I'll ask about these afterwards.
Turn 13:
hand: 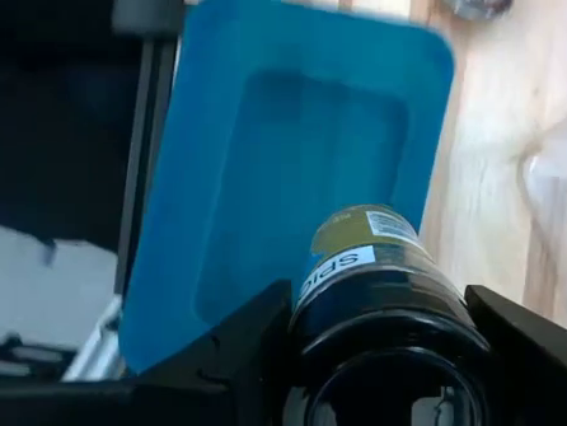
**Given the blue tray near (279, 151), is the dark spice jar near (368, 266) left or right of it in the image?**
Right.

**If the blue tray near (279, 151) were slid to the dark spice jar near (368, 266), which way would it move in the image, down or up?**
Down.

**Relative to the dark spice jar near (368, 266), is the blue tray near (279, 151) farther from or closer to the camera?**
Farther.

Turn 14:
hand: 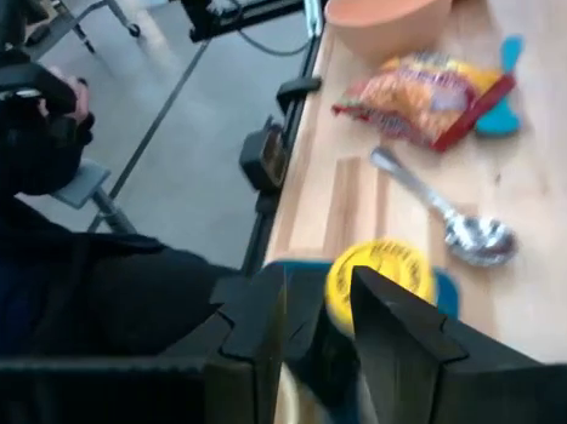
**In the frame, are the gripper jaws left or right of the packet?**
Left.

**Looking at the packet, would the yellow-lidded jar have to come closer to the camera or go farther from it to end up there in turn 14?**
Farther.

